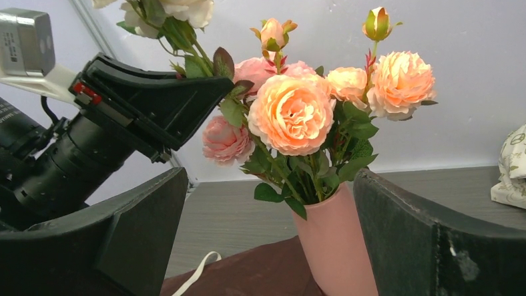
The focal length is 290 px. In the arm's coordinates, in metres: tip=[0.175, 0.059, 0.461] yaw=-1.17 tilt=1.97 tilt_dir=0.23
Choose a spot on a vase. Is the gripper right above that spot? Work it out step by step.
Vase: at (330, 236)
Going straight down, the gripper lands: below the picture
Error right in the picture ≈ 0.003 m
Error up in the picture ≈ 0.175 m
Picture right, in the arm's axes = (cos(yaw), sin(yaw)) = (cos(-1.17), sin(-1.17)) = (0.390, -0.921)
Picture up, in the arm's axes = (-sin(yaw), cos(yaw)) = (0.921, 0.390)
Move = error right × picture right + error up × picture up = 0.003 × (0.390, -0.921) + 0.175 × (0.921, 0.390) = (0.162, 0.065) m
New position = tip + move = (0.175, 0.059) + (0.162, 0.065) = (0.337, 0.124) m
Length of the move = √(0.162² + 0.065²) = 0.175 m
Lined up (within 0.02 m)? 0.175 ≥ 0.02, so no
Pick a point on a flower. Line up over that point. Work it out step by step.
Flower: at (401, 79)
Going straight down, the gripper lands: below the picture
Error right in the picture ≈ 0.122 m
Error up in the picture ≈ 0.139 m
Picture right, in the arm's axes = (cos(yaw), sin(yaw)) = (cos(-1.17), sin(-1.17)) = (0.390, -0.921)
Picture up, in the arm's axes = (-sin(yaw), cos(yaw)) = (0.921, 0.390)
Move = error right × picture right + error up × picture up = 0.122 × (0.390, -0.921) + 0.139 × (0.921, 0.390) = (0.176, -0.058) m
New position = tip + move = (0.175, 0.059) + (0.176, -0.058) = (0.351, 0.001) m
Length of the move = √(0.176² + (-0.058)²) = 0.185 m
Lined up to begin with (within 0.02 m)? 0.185 ≥ 0.02, so no
